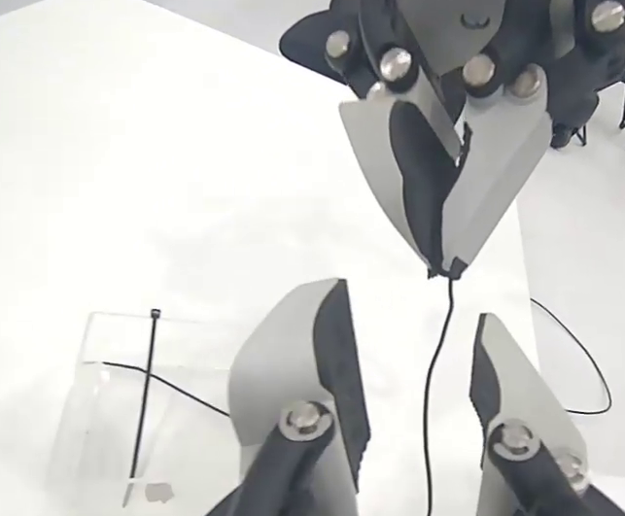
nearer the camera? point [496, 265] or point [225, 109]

point [496, 265]

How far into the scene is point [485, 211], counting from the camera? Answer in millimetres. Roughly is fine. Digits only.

115

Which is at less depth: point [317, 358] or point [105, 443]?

point [317, 358]

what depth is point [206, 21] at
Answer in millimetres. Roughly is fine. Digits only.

2281

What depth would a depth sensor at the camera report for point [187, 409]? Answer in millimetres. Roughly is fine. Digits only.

275

